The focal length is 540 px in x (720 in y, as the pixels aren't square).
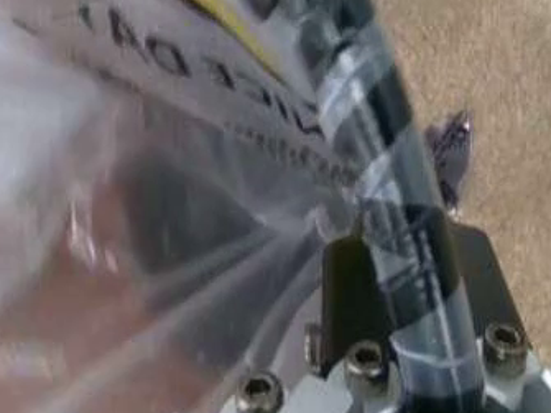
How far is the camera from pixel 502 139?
40.4 centimetres

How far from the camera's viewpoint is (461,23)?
445 millimetres

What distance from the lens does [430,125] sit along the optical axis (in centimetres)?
44.6

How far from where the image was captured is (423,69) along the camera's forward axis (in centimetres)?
45.9

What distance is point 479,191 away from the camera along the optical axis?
408mm

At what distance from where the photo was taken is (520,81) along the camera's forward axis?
403mm

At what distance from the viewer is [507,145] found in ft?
1.315

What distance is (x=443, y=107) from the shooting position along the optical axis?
441mm

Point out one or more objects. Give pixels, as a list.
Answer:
- bag (147, 63)

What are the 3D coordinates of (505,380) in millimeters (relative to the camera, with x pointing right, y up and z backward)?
(39, -22, -86)
